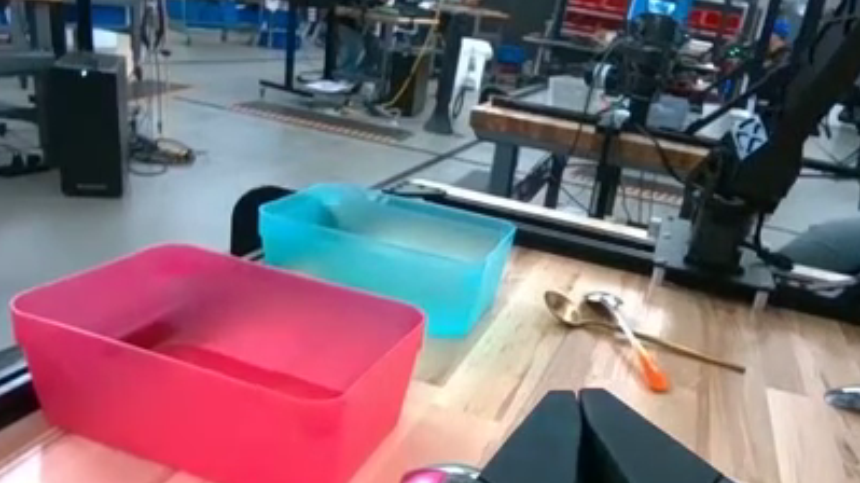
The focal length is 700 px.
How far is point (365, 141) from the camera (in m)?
4.87
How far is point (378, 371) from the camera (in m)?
0.35
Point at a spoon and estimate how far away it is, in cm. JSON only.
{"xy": [565, 309], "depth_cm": 61.1}
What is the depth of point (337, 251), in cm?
53.4
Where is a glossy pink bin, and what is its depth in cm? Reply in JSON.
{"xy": [296, 363], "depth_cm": 44.4}
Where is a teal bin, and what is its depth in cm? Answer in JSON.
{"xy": [417, 272], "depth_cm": 52.3}
